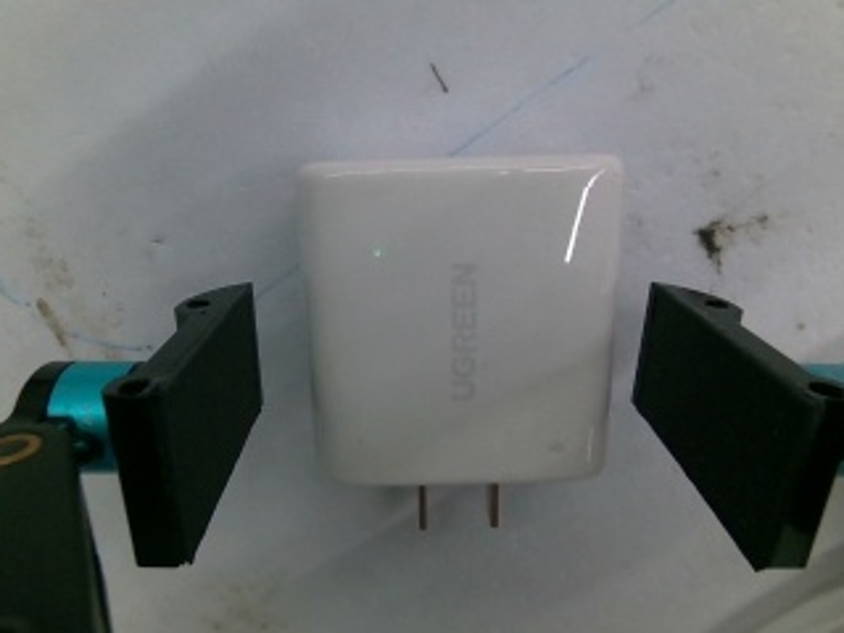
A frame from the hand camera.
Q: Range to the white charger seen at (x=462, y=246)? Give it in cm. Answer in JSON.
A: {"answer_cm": 8}
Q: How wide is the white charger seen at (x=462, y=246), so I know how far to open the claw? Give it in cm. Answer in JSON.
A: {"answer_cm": 4}
